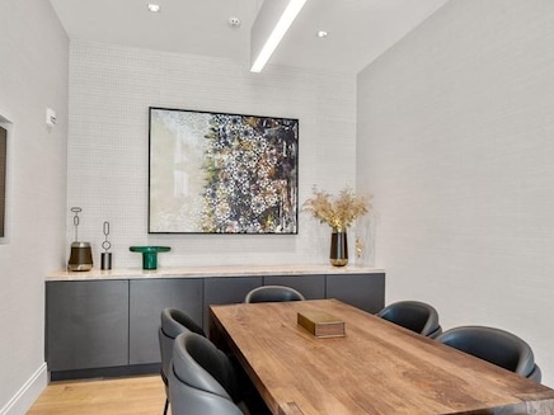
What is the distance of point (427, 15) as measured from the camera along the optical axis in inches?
131

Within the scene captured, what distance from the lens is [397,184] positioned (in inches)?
147

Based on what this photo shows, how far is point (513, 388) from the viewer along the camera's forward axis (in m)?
1.19

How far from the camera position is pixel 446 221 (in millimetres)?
3094

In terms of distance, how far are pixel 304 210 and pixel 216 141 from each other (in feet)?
3.92

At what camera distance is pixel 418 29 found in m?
3.49

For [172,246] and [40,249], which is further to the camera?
[172,246]

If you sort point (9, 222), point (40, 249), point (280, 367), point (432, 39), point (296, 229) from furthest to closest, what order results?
point (296, 229)
point (432, 39)
point (40, 249)
point (9, 222)
point (280, 367)

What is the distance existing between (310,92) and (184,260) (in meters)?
2.30

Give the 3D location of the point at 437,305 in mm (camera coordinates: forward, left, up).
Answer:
(3172, -1308, -804)

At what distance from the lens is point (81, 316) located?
2.99 metres

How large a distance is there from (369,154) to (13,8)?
10.8 feet

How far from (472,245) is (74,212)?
11.1 feet

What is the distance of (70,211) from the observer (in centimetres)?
349

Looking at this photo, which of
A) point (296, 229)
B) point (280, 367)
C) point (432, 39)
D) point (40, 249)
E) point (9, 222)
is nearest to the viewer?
point (280, 367)

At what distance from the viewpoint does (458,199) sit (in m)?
2.99

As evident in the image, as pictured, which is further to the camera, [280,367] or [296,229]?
[296,229]

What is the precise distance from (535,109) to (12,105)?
312 cm

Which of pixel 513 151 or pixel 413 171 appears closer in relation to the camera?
pixel 513 151

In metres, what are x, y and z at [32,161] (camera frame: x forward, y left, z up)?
(2.58, 1.67, 0.31)

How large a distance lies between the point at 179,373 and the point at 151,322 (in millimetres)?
2087

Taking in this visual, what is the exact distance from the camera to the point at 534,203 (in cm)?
238

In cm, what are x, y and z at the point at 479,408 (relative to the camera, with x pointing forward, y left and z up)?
(105, -55, -55)
